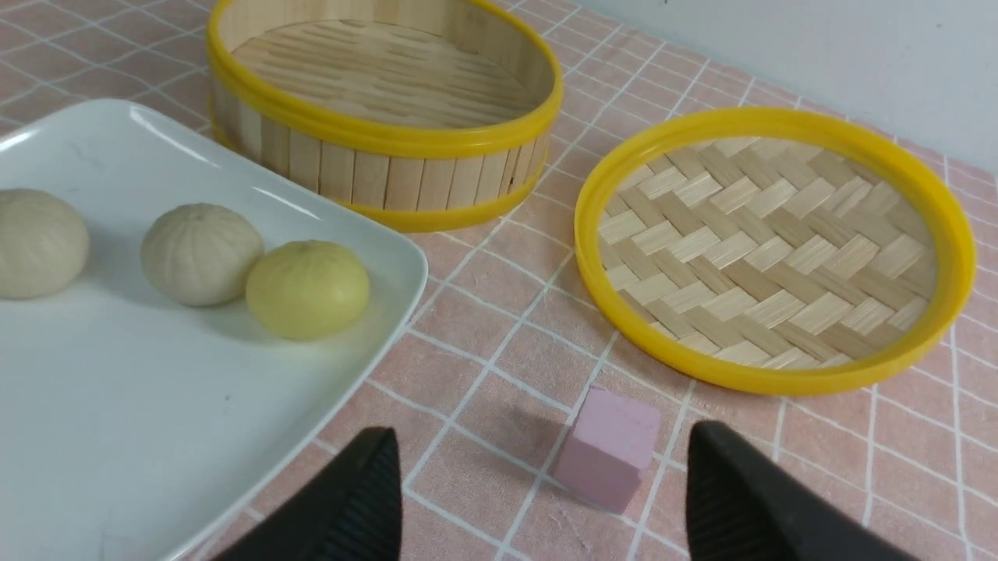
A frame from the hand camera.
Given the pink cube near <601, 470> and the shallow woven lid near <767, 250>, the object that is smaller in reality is the pink cube.
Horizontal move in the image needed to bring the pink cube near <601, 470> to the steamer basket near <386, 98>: left.
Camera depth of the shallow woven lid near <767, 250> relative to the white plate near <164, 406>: farther.
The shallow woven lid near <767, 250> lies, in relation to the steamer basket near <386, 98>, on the right side of it in the image.
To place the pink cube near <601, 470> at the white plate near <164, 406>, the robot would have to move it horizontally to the left in the image.
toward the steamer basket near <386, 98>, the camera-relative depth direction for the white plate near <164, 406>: farther
